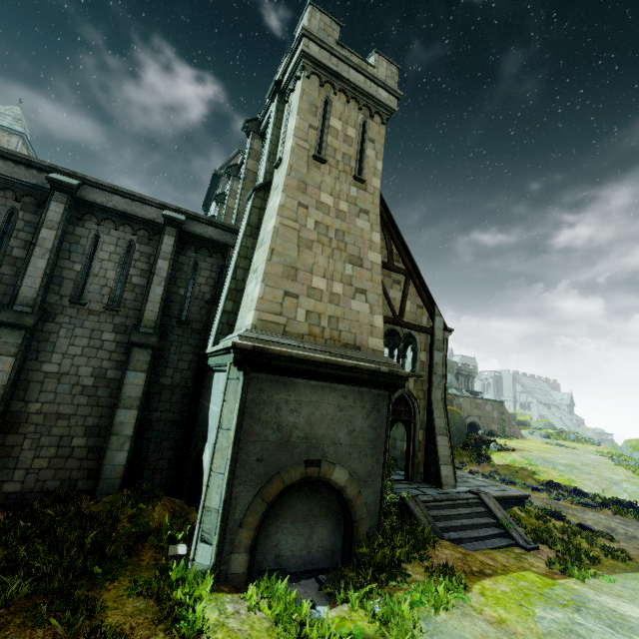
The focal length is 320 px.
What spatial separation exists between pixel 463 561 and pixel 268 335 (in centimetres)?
797

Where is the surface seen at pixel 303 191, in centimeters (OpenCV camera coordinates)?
(-50, -393, 979)

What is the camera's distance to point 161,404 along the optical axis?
1087 centimetres

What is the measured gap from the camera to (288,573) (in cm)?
758

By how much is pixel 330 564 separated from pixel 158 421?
686cm

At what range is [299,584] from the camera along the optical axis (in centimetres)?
736

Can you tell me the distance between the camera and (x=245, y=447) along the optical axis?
7207 millimetres

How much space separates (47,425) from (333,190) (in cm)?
1122

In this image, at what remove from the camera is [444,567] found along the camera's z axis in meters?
7.82

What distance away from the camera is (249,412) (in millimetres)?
7355

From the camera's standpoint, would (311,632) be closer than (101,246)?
Yes

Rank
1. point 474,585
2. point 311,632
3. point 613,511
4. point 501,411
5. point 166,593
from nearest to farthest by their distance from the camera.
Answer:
point 311,632 < point 166,593 < point 474,585 < point 613,511 < point 501,411

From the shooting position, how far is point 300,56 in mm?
10508

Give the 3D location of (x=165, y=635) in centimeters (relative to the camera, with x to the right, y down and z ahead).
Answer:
(-242, 495, 501)

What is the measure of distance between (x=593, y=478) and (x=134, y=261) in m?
31.7

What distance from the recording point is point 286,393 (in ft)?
25.7

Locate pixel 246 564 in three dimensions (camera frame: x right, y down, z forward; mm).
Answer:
(-1577, 5268, 6867)

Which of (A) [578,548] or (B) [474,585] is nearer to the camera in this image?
(B) [474,585]

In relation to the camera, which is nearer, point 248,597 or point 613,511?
point 248,597

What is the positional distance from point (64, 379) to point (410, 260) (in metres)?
13.7

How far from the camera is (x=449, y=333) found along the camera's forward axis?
49.6ft

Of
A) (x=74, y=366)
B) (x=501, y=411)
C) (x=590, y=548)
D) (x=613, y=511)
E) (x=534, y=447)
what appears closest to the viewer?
(x=74, y=366)

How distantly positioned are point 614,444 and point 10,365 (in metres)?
67.1
